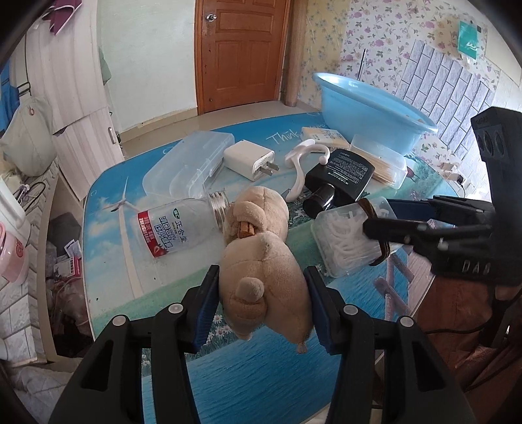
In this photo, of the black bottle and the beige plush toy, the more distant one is the black bottle.
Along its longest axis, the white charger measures 63 mm.
